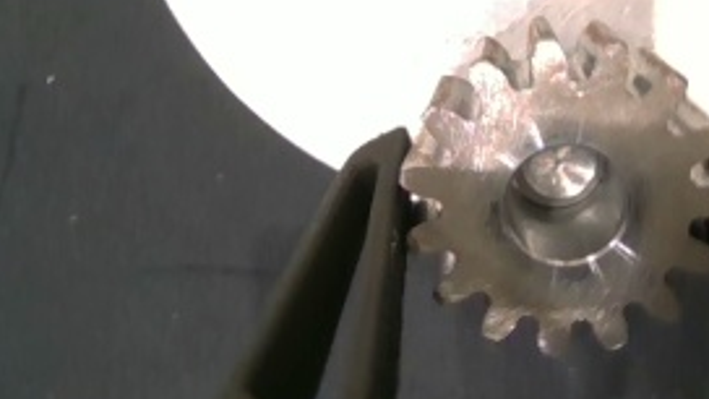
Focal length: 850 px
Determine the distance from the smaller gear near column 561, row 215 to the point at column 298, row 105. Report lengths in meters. Estimated: 0.066 m.
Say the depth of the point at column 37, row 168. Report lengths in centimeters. The camera is 17.1 cm from the point at column 37, row 168.
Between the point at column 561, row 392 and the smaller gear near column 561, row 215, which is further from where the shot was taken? The point at column 561, row 392 sits farther back.
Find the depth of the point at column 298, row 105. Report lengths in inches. 6.3 in from the camera.
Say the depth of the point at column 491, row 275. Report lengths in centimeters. Approximately 11.0 cm.
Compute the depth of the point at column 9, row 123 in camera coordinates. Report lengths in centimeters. The camera is 17.0 cm from the point at column 9, row 123.
